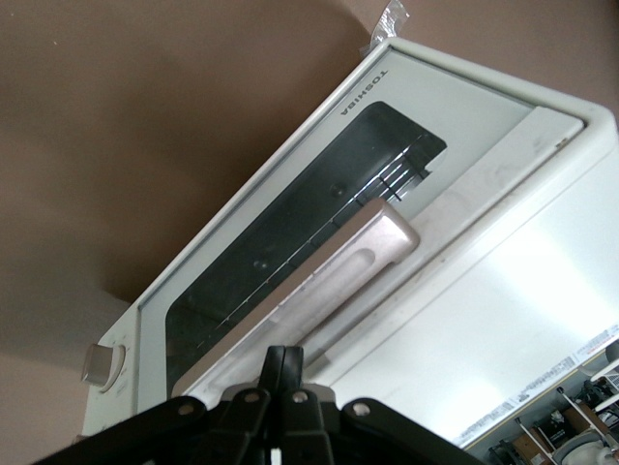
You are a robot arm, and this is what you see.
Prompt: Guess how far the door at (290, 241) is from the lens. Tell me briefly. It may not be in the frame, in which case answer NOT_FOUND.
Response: 33.6 centimetres or so.

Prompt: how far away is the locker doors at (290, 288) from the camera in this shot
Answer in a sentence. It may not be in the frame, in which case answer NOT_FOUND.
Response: NOT_FOUND

